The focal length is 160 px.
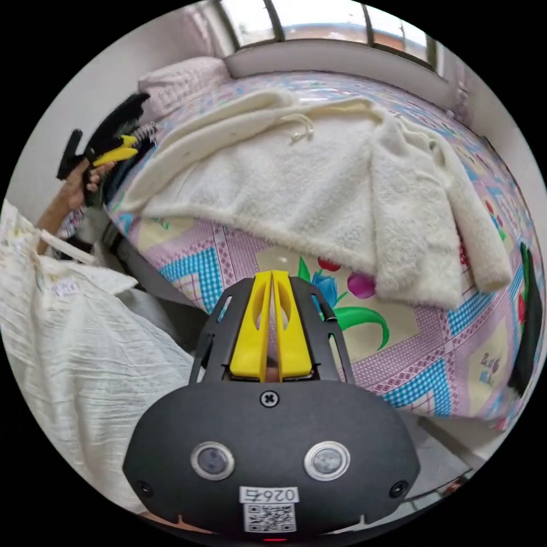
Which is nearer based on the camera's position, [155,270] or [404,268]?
[404,268]

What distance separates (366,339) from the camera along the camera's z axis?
174mm

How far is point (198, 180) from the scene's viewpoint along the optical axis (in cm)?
26.0

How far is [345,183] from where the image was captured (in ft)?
0.684

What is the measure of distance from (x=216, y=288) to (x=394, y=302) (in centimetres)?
25.0

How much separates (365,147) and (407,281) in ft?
0.870

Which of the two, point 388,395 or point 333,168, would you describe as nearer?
point 388,395

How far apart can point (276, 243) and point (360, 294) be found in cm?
13.4

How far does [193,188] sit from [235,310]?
11.60 inches

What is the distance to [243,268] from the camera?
0.230 m

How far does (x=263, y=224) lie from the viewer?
221 millimetres

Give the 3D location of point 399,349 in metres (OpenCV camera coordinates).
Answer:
(0.165, 0.094, 0.160)

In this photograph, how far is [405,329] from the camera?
0.164 m

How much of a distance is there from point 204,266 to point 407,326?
1.026 ft

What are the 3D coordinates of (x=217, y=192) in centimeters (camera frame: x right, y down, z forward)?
(-10.0, -15.0, 24.9)

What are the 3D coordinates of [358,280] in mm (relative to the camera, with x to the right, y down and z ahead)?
(107, 3, 191)

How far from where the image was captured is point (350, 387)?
1.79 inches

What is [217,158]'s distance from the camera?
0.873 feet

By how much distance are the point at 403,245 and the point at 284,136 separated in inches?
12.35

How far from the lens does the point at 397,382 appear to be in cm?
14.7
